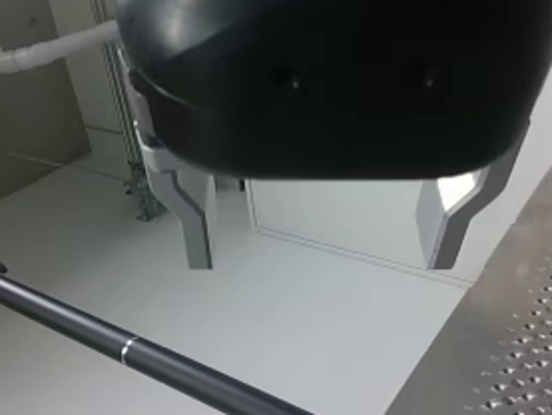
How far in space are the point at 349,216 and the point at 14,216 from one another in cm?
133.2

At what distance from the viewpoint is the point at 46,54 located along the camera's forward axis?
5.391 ft

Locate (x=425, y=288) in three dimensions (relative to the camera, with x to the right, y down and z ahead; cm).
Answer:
(40.6, 21.9, 163.8)

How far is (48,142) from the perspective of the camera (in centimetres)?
260.9

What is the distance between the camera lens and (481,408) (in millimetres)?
436

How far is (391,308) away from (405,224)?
231mm

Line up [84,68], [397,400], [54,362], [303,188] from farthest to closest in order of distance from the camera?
1. [84,68]
2. [303,188]
3. [54,362]
4. [397,400]

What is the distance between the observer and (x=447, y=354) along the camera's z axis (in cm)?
48.8

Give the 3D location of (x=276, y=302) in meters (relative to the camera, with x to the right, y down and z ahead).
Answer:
(0.000, 0.260, 1.654)

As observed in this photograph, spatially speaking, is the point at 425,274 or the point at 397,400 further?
the point at 425,274

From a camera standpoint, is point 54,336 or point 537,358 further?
point 54,336

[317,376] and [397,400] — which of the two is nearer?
[397,400]

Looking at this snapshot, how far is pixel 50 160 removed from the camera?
8.645 ft

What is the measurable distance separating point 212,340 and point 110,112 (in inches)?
52.94

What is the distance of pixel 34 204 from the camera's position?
2383 mm

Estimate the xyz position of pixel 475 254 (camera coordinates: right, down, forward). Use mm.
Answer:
(515, 121, 1564)

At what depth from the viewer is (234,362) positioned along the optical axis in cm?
146.2

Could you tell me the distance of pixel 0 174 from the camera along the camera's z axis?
8.119ft

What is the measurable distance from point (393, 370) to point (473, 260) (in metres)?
0.388

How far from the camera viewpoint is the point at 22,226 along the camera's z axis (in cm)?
223.5

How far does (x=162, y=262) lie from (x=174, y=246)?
0.293ft

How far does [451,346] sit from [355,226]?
4.104 ft

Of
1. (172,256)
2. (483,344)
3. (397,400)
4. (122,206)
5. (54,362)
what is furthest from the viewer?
(122,206)
